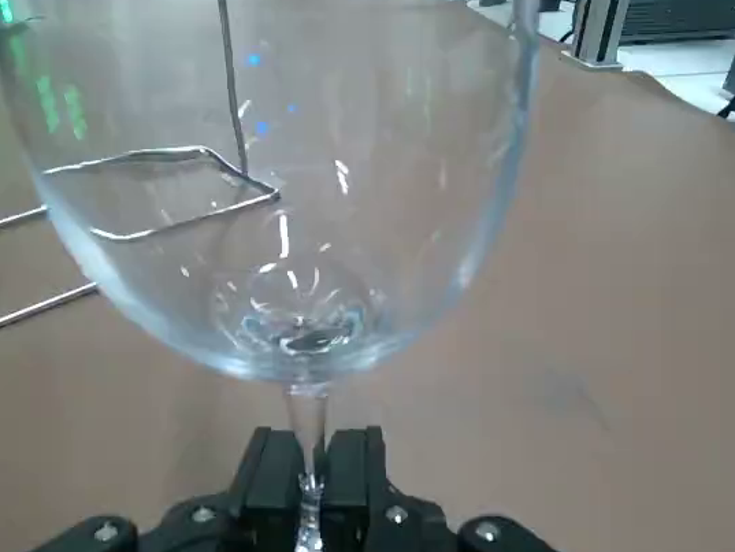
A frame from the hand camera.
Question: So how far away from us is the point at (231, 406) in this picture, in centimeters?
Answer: About 22.2 centimeters

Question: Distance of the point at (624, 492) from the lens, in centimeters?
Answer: About 19.0 centimeters

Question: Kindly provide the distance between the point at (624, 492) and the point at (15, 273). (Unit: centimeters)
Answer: About 32.9 centimeters

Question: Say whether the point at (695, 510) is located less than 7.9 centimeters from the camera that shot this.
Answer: No

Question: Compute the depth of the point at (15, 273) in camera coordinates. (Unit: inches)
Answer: About 11.9 inches

